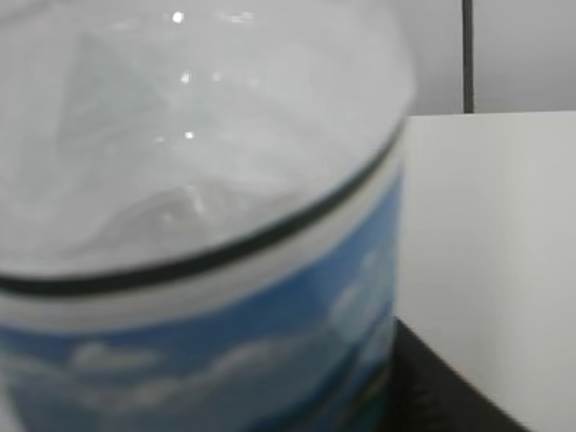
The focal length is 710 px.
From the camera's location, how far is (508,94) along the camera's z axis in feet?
0.988

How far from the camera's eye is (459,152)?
0.279m

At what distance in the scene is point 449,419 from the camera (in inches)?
3.42

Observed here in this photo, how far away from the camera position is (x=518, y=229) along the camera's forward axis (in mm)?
240

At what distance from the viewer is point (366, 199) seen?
26.7 cm

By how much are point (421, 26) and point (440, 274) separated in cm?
11.0

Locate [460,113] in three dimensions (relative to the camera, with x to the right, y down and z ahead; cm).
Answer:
(7.2, -4.3, 30.9)

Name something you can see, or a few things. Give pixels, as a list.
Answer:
- bottle (192, 364)

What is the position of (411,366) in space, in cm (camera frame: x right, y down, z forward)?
(1.7, 2.0, 9.9)

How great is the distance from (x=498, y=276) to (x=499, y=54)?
106 mm

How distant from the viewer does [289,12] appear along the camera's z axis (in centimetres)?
29.2

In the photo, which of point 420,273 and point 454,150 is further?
point 454,150

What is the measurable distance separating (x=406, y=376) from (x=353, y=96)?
21.1 cm

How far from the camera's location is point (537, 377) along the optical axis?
0.641 ft

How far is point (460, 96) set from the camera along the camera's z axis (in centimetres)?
30.5

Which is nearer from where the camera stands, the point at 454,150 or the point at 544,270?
the point at 544,270

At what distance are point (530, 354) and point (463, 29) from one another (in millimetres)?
139
